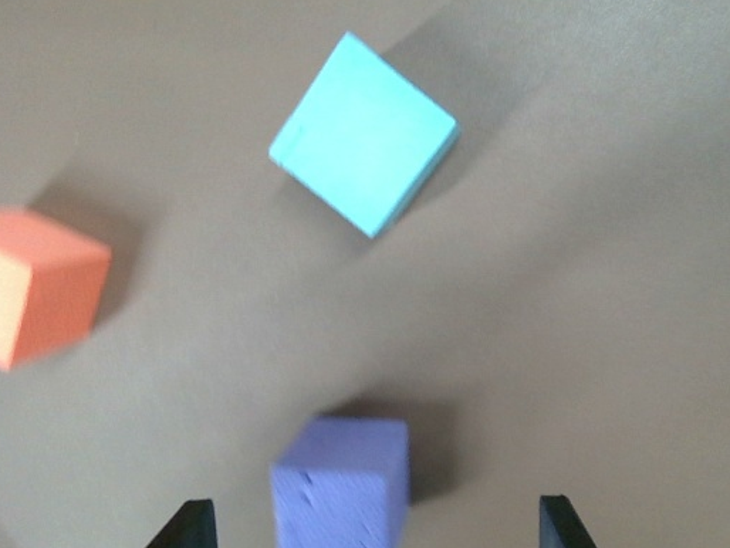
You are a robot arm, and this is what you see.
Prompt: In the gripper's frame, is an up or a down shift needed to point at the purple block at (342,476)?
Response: Down.

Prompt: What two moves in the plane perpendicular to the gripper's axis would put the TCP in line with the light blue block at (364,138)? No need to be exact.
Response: 1 cm left / 12 cm up.

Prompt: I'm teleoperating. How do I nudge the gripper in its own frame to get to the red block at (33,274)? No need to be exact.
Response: 18 cm left / 6 cm up / 12 cm forward.

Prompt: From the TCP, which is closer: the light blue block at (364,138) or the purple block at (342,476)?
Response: The purple block.

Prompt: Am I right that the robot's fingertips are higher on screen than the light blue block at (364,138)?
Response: No.

